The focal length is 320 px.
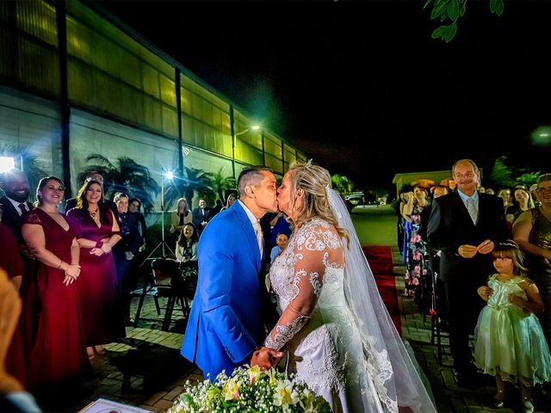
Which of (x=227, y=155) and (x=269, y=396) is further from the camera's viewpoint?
(x=227, y=155)

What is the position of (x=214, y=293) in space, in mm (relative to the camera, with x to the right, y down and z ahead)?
(-389, 560, 2031)

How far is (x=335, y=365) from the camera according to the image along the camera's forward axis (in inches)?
87.4

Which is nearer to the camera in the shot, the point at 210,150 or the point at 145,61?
the point at 145,61

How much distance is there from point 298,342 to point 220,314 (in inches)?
24.9

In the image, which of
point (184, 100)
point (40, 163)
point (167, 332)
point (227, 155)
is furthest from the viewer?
point (227, 155)

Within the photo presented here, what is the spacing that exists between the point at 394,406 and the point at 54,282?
3.61 m

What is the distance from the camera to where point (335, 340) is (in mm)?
2262

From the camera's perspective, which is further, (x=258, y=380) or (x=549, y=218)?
(x=549, y=218)

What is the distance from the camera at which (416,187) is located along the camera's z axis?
282 inches

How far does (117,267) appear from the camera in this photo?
554 cm

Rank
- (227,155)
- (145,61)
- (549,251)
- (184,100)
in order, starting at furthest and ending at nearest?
1. (227,155)
2. (184,100)
3. (145,61)
4. (549,251)

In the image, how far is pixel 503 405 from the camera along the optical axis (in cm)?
303

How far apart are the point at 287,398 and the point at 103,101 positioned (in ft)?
44.1

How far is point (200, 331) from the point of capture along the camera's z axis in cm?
230

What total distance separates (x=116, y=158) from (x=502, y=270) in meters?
12.9

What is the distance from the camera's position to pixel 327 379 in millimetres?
2188

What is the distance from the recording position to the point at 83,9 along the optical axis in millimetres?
10875

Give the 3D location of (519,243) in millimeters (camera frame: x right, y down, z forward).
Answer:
(2763, 414, 3588)

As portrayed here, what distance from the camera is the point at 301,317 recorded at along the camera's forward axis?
6.85 ft

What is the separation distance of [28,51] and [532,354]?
12518 millimetres

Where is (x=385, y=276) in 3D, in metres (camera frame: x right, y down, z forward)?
(2.87, 1.84, 8.30)

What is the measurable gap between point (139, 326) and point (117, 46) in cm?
1200
